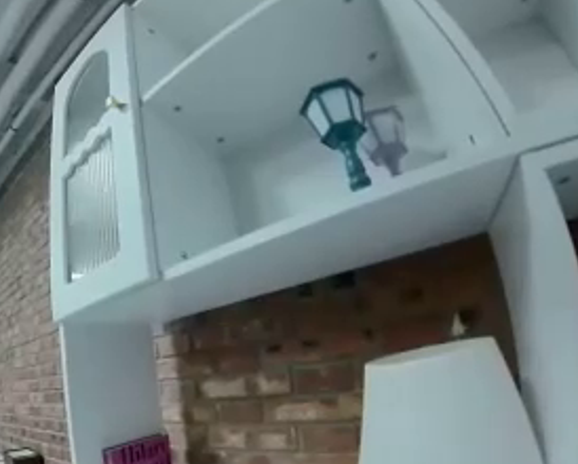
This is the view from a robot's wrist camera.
Operator: What's the range from the camera to pixel (370, 192)?
Robot: approximately 31.0 cm
Operator: Order pixel (13, 161) and pixel (454, 256) by distance to the camera: which is closest?
Robot: pixel (454, 256)
Operator: What is the depth value of pixel (133, 332)?
Robot: approximately 63.6 cm
Operator: depth of pixel (330, 222)
Robot: approximately 33.4 cm
Operator: Let me know the depth of pixel (34, 446).
Robot: approximately 89.0 cm
Operator: I'd like the distance from the camera to pixel (36, 106).
Robot: approximately 135.6 cm
